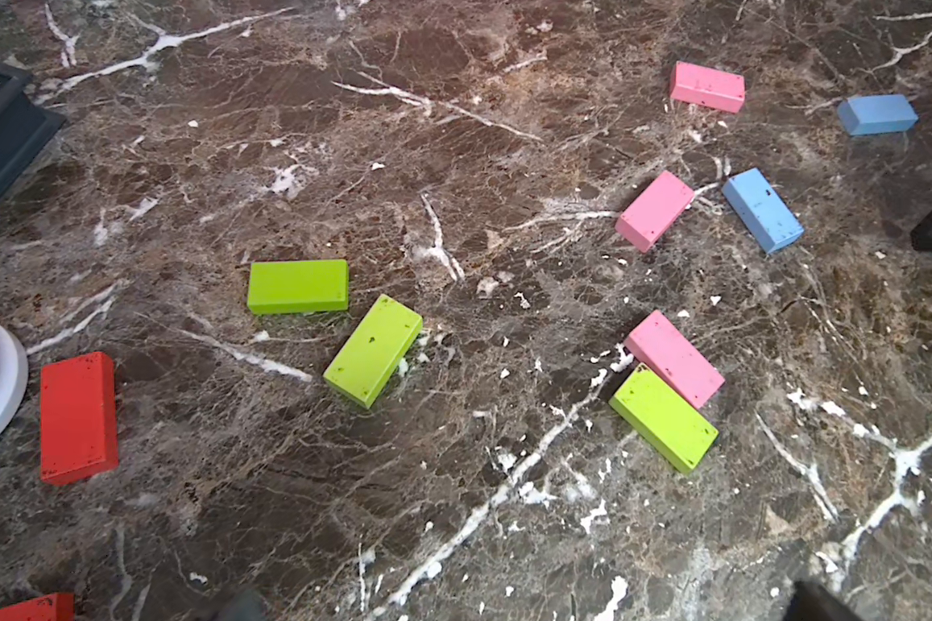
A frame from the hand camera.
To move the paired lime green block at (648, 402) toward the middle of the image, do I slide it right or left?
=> left
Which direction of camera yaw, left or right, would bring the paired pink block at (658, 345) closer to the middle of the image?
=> right
